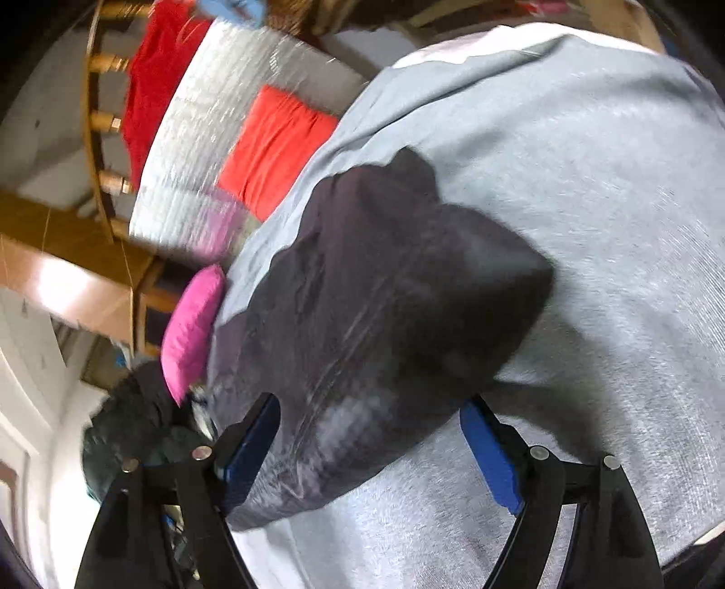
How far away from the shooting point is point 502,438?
79mm

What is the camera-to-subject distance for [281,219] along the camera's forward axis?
62.5 cm

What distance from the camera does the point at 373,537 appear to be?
0.14 m

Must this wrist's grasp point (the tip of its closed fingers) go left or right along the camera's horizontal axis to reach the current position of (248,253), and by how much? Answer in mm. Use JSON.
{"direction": "left", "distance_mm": 320}

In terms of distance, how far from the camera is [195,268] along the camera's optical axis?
107.4cm

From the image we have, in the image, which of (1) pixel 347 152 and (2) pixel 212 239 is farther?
(2) pixel 212 239

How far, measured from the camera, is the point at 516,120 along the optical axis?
0.14m

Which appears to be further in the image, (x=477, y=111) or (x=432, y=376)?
(x=477, y=111)

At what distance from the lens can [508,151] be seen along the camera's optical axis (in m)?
0.15

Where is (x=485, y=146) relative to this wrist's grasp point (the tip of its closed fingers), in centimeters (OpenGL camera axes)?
(8.7, 16.4, -3.4)

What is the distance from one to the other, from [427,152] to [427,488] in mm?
263

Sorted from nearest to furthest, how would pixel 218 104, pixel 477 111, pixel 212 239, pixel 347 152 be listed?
1. pixel 477 111
2. pixel 347 152
3. pixel 218 104
4. pixel 212 239

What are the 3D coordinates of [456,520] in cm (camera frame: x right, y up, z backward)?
(4.4, -10.0, -10.8)

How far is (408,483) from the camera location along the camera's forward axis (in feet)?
0.44

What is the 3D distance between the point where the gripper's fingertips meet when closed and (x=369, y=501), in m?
0.08

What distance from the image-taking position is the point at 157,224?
0.85 m

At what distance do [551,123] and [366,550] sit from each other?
1.026ft

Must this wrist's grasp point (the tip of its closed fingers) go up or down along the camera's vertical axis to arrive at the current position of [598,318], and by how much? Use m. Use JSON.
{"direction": "up", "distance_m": 0.037}

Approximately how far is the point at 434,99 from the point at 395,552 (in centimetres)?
40.7

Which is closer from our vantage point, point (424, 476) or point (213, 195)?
point (424, 476)

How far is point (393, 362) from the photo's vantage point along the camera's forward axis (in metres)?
0.10

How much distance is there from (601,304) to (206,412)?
0.99 m

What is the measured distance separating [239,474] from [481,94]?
311 mm

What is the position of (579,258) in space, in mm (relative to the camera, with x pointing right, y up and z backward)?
(96, 27, -98)

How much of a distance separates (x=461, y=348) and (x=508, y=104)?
0.663 feet

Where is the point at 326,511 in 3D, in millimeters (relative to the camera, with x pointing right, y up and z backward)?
(-33, -154, -184)

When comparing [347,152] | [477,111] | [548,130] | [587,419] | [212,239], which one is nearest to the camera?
[587,419]
